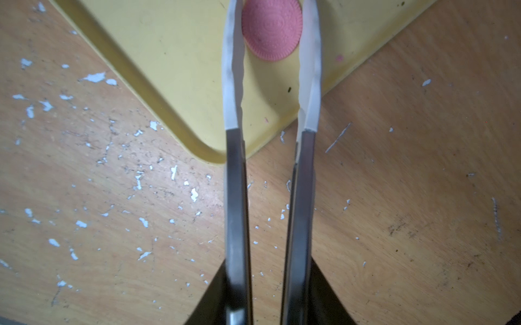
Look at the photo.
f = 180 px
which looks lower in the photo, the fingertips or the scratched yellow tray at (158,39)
the fingertips

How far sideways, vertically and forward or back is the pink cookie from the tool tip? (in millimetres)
right 4 millimeters / up 114 millimeters / forward 90 millimeters

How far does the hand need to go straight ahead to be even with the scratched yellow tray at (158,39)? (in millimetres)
81 millimeters

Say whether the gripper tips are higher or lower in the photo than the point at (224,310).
higher

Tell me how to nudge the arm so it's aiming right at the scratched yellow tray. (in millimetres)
left 73 millimeters / up 101 millimeters

